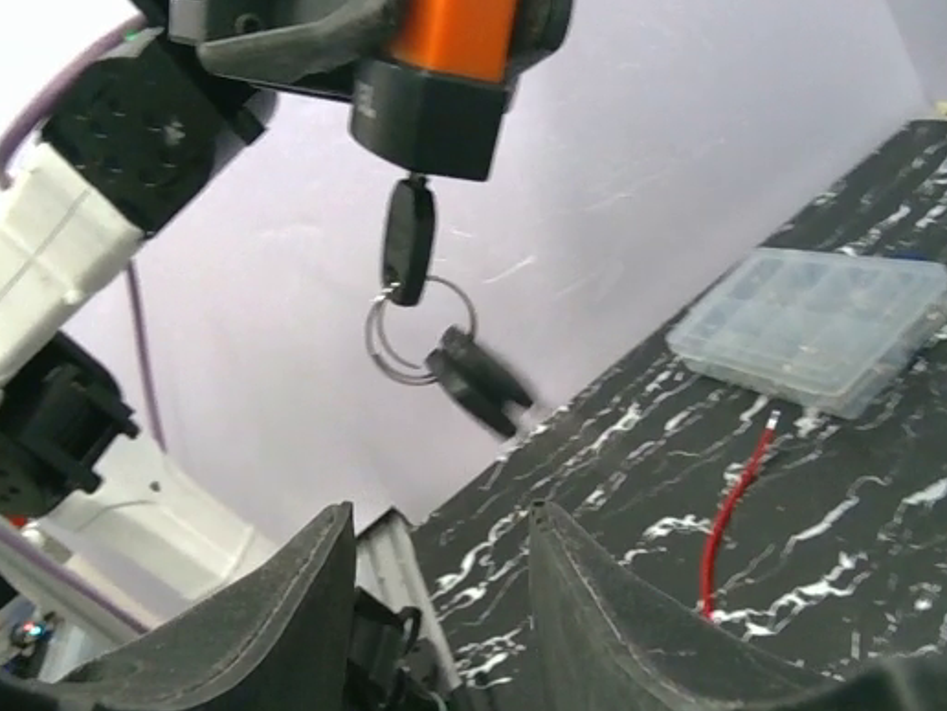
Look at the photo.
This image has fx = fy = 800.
For the fingertips to be even with the key @ (408, 243), the arm must advance 4 cm.
